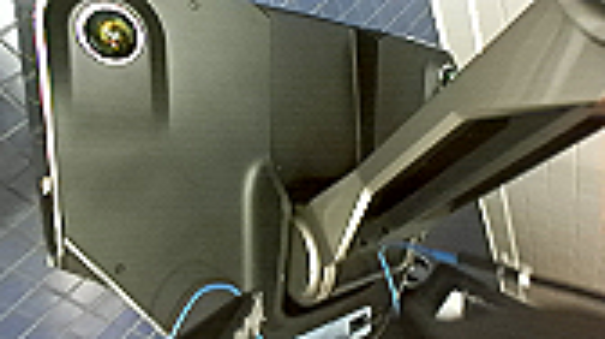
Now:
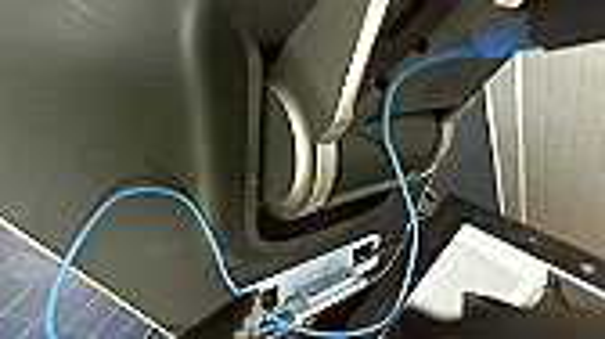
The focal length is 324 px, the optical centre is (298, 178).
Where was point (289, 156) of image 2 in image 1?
[305, 265]
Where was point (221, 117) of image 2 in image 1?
[263, 238]
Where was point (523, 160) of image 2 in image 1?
[510, 227]
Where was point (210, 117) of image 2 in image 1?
[256, 237]
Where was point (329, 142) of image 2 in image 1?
[331, 261]
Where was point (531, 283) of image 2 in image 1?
out of view
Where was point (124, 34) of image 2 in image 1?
[212, 196]
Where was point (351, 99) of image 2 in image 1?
[343, 240]
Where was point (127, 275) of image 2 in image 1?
out of view
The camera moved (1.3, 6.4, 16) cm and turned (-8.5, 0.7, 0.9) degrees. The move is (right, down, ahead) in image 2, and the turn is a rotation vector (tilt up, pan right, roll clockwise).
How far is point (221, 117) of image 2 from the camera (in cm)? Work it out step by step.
In image 1: (263, 238)
Lens distortion: small
Corrected for the turn = (263, 238) rotated by (8.5, -0.7, -0.9) degrees = (260, 190)
Shift in y = 190 - 117 = 73 px
Pixels from centre = 190 - 178 = 12 px
Depth = (focal length · move down - pixels from centre · move ahead) / shift = (324 · 6.4 - 12 · 16) / 73 = (2073.6 - 192) / 73 = 1881.6 / 73 = 25.8 cm
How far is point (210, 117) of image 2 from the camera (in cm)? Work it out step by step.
In image 1: (256, 237)
Lens distortion: small
Corrected for the turn = (256, 237) rotated by (8.5, -0.7, -0.9) degrees = (253, 189)
Shift in y = 189 - 117 = 72 px
Pixels from centre = 189 - 178 = 11 px
Depth = (focal length · move down - pixels from centre · move ahead) / shift = (324 · 6.4 - 11 · 16) / 72 = (2073.6 - 176) / 72 = 1897.6 / 72 = 26.4 cm
